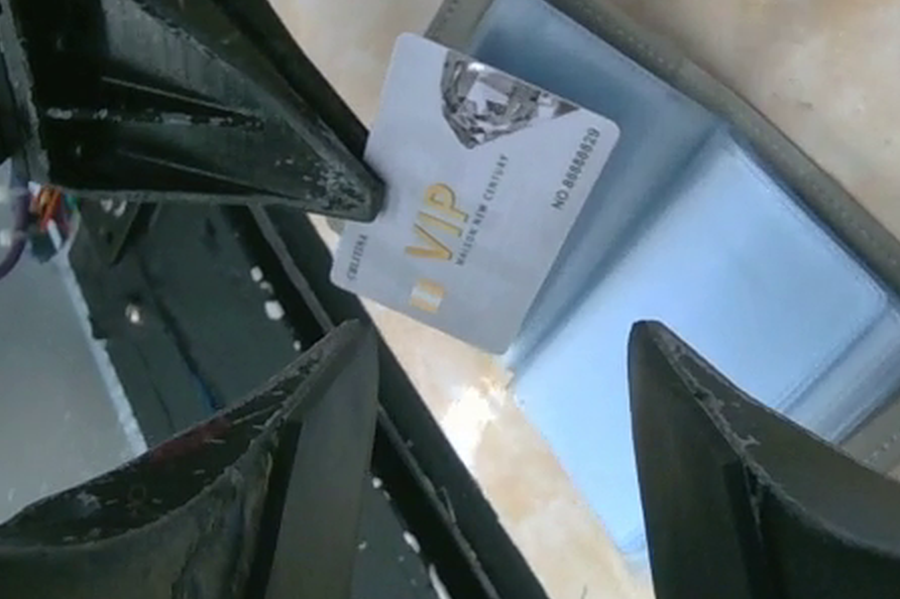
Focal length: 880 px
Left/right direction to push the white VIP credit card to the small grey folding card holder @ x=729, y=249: right.
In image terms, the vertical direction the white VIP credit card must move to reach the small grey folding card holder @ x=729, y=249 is down.
